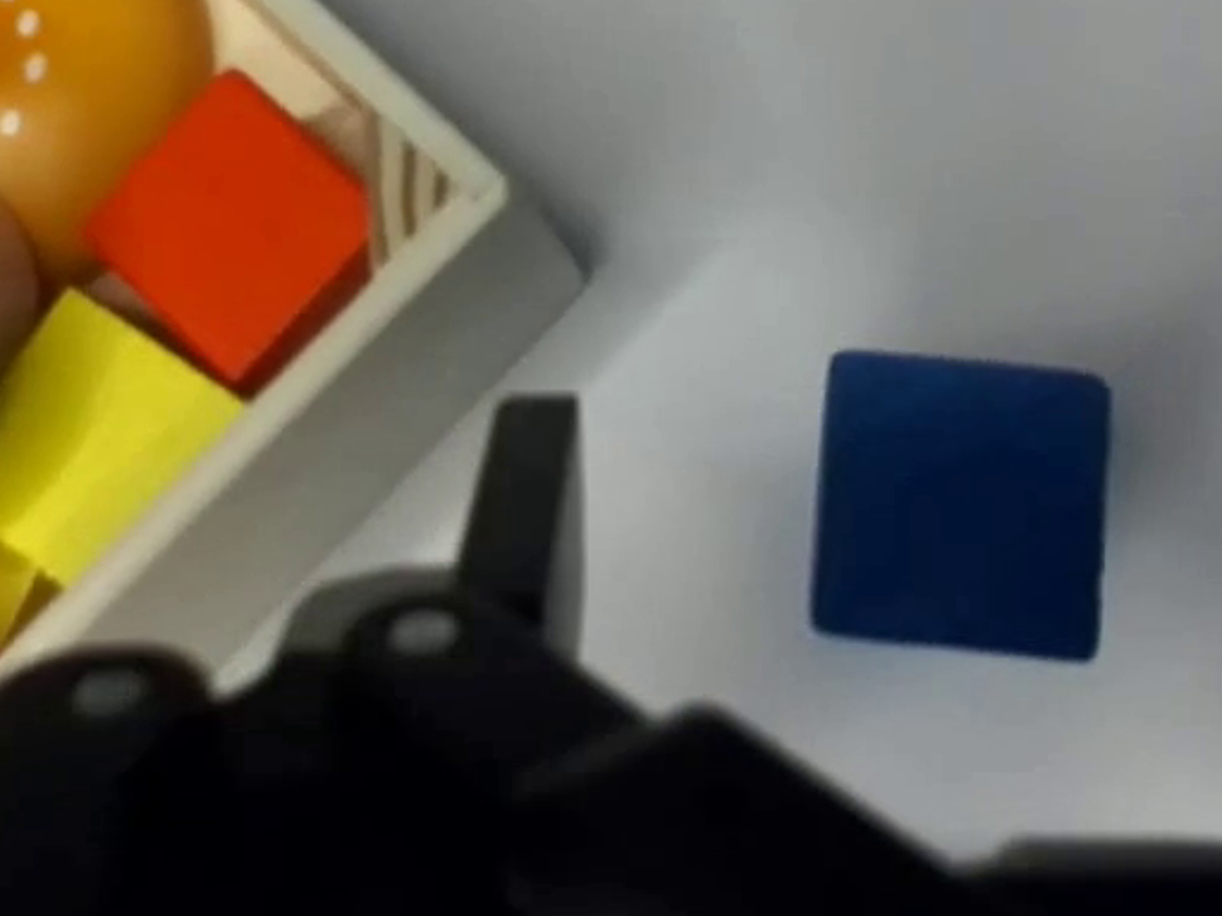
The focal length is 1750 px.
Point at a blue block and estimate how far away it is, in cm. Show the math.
Pixel: (962, 443)
Edge pixels: (819, 491), (1103, 518)
Apparent size = sqrt((1103 - 819)^2 + (518 - 491)^2) = 285 px
Actual size: about 2.9 cm
Depth = focal length * actual size / apparent size = 1750 * 2.9 / 285 = 17.8 cm
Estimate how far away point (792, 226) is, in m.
0.248
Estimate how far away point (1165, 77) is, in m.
0.250
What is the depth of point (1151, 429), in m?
0.241
